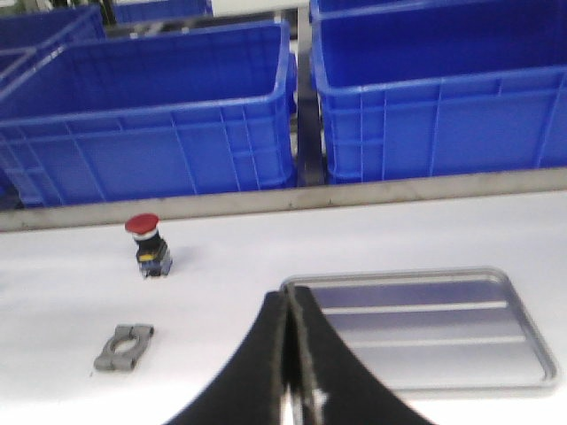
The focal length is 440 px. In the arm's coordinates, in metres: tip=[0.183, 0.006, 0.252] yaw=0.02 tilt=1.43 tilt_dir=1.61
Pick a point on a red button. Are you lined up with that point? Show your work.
Red button: pixel (143, 223)
Where the gripper would land if it went straight down: below the image
Offset right in the image ≈ -0.191 m
Offset up in the image ≈ 0.344 m
Image right, in the arm's axes = (cos(yaw), sin(yaw)) = (cos(0.02), sin(0.02)) = (1.000, 0.020)
Image up, in the arm's axes = (-sin(yaw), cos(yaw)) = (-0.020, 1.000)
Move = offset right × image right + offset up × image up = -0.191 × (1.000, 0.020) + 0.344 × (-0.020, 1.000) = (-0.198, 0.340) m
Target = tip + move = (0.183, 0.006) + (-0.198, 0.340) = (-0.015, 0.346) m
Distance to move = √((-0.198)² + 0.340²) = 0.393 m
Lined up (within 0.02 m)? 0.393 ≥ 0.02, so no
